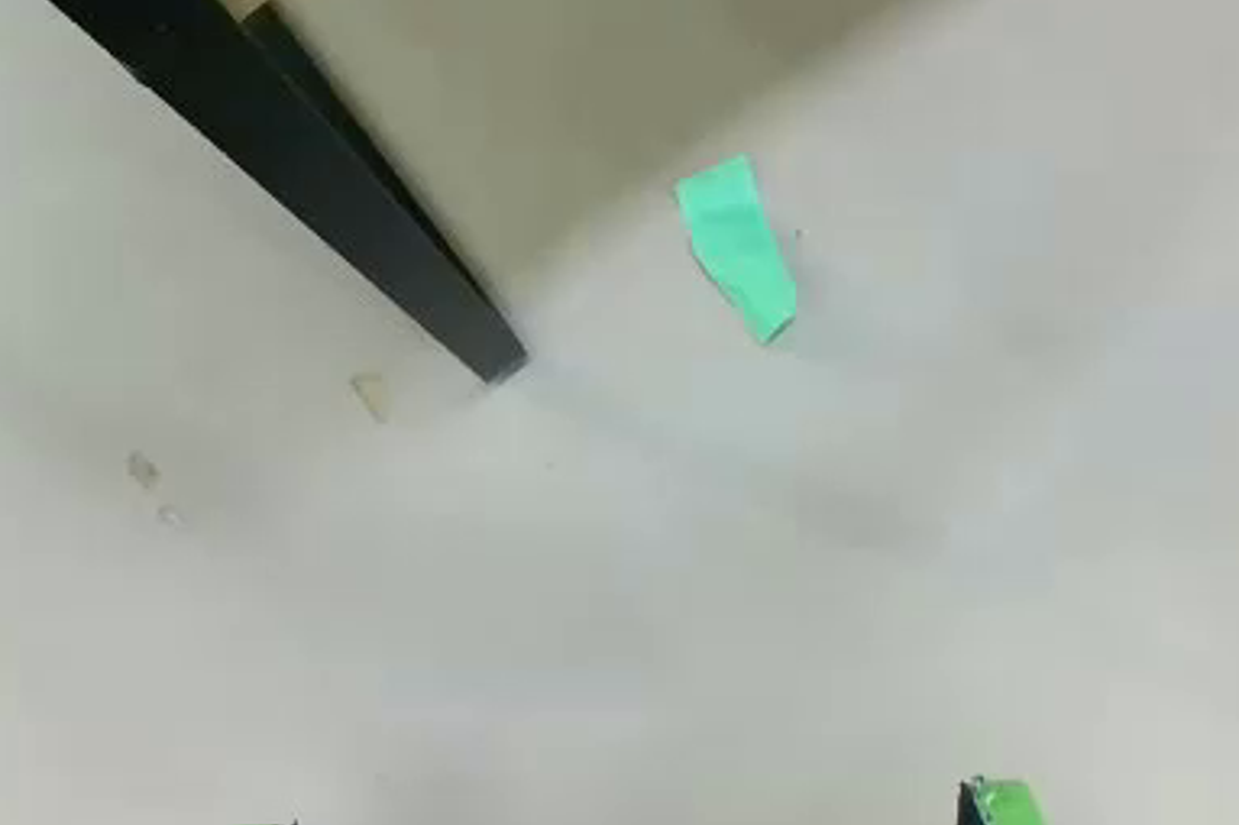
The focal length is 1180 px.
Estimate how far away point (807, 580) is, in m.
0.235
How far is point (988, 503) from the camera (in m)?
0.230
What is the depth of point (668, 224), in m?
0.250
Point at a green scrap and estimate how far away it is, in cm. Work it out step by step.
Pixel: (732, 247)
Opposite edges: (700, 268), (779, 239)
Size in the image = sqrt((779 - 700)^2 + (268 - 239)^2) = 84 px
Actual size ≈ 1.8 cm
Depth = focal length * actual size / size in the image = 1180 * 1.8 / 84 = 25.3 cm
